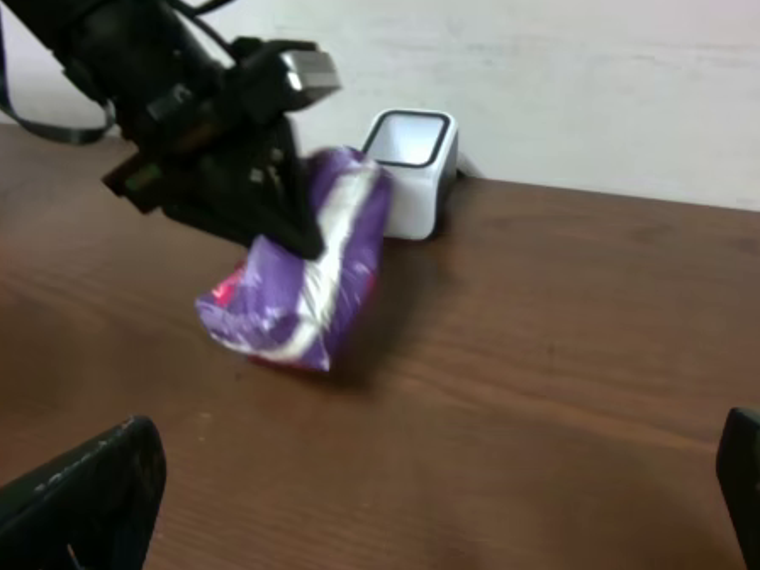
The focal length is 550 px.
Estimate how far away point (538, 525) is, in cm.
26.1
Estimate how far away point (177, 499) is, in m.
0.274
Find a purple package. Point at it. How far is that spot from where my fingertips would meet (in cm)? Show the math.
Where the fingertips would meet: at (431, 466), depth ≈ 9.5 cm
Purple package: at (277, 311), depth ≈ 30.0 cm
Ahead = object depth - fingertip depth = 30.0 - 9.5 = 20.5 cm
Right of the fingertips ≈ -8.4 cm
Down from the fingertips ≈ -0.9 cm
Distance = √(ahead² + right² + down²) = √(20.5² + (-8.4)² + (-0.9)²) = 22.2 cm
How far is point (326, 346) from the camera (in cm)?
29.3
